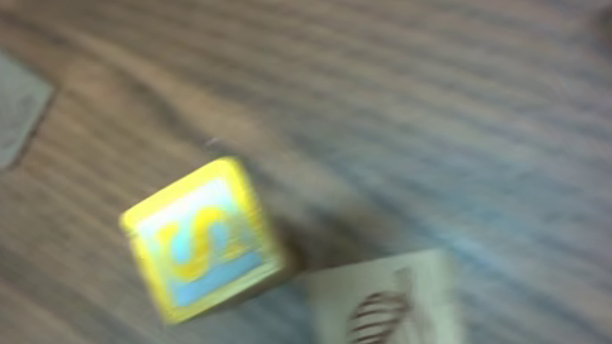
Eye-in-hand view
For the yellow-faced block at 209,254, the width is 0.031 m.
